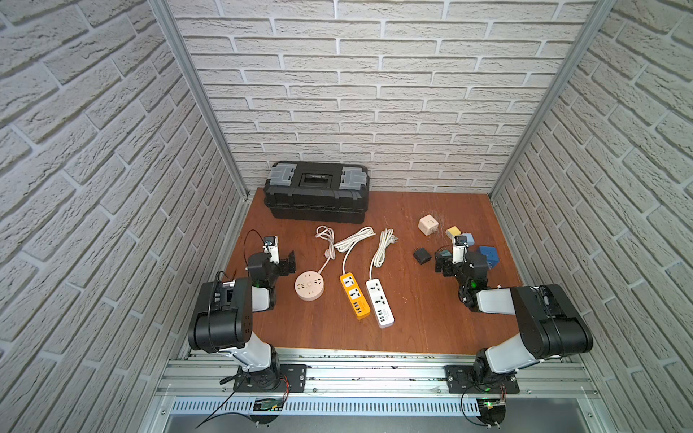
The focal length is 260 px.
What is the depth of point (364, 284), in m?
0.923
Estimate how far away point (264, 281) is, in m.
0.745
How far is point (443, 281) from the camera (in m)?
0.958
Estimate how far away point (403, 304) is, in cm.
91.0
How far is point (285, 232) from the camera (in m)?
1.088
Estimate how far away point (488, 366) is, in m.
0.656
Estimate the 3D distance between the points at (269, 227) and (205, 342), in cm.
68.8
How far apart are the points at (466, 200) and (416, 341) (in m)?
0.700
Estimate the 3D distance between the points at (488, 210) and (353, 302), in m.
0.755
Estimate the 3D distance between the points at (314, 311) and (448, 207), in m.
0.741
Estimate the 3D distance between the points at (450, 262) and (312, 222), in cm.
58.0
